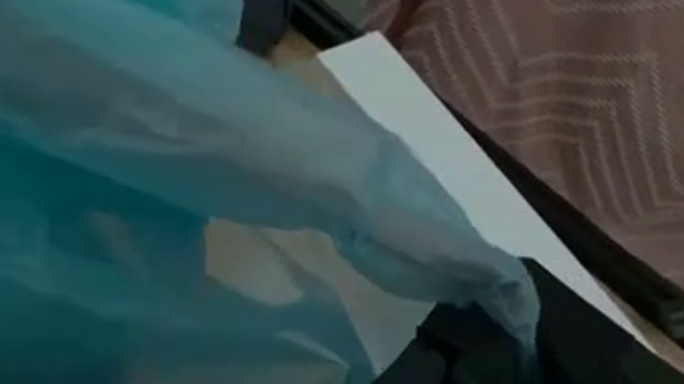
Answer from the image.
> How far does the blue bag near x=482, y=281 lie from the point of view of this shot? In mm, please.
About 90 mm.
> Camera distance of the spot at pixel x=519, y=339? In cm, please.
That's 8.0 cm.
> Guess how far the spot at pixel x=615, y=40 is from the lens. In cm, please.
Its depth is about 94.8 cm.
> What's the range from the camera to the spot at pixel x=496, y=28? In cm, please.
I'd estimate 103.3 cm.
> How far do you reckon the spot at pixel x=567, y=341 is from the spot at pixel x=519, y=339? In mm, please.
roughly 9 mm
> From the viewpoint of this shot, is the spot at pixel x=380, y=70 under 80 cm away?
yes
